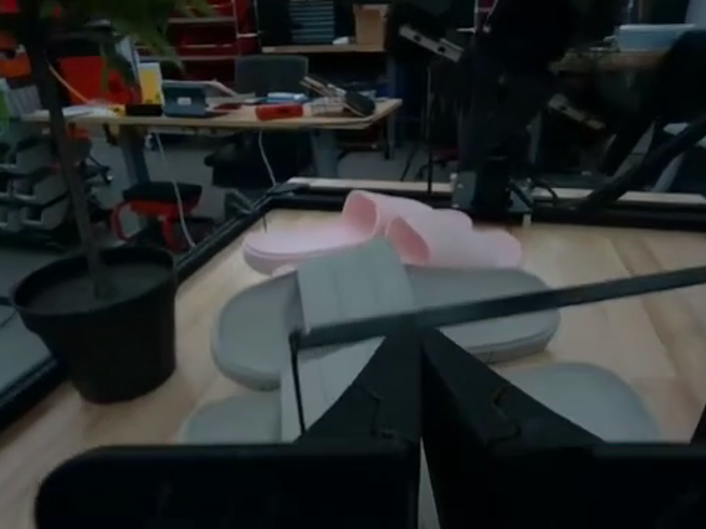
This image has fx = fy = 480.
How far is point 6,425 from me, looking through this camera in cm? Answer in a sentence. Answer: Point 6,425 is at a depth of 38.8 centimetres.
What distance separates point 493,307 from the camera in cm? Answer in a sentence. Answer: From the look of it, point 493,307 is 17.0 centimetres from the camera.
Which sits further from the lens, point 184,191 or point 617,437? Answer in a sentence. Answer: Out of point 617,437 and point 184,191, the one further from the camera is point 184,191.
Distance from point 258,278 to point 6,425 in cm? Answer in a sentence. Answer: The vector from point 6,425 to point 258,278 has a length of 29.6 centimetres.
i need the depth for point 456,77
Give it in cm. Answer in a sentence. Answer: The image puts point 456,77 at a depth of 34.8 centimetres.
For the log: distance between point 252,121 and point 493,307 in cm? Answer in a sentence. Answer: The segment joining point 252,121 and point 493,307 has a length of 239.5 centimetres.
Tell which is farther away: point 258,278 or point 252,121. Answer in a sentence. Answer: Between point 258,278 and point 252,121, the object deeper in the scene is point 252,121.
